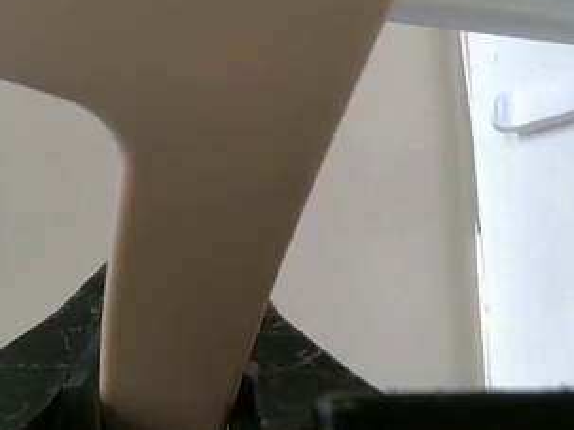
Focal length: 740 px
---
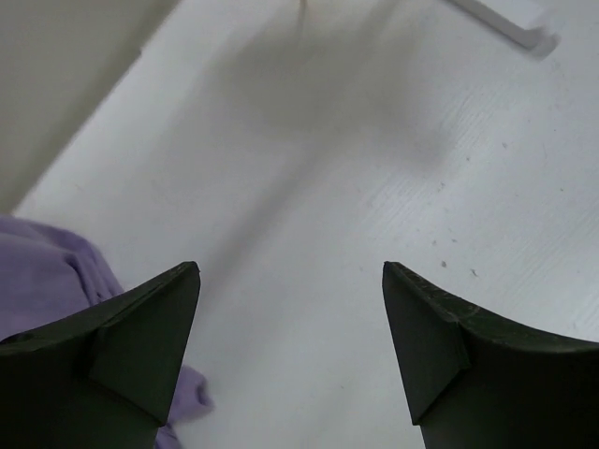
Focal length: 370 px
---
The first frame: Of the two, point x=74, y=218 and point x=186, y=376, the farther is point x=74, y=218.
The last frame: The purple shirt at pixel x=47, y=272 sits 13.8 inches from the camera.
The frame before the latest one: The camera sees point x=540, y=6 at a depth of 14.8 inches.
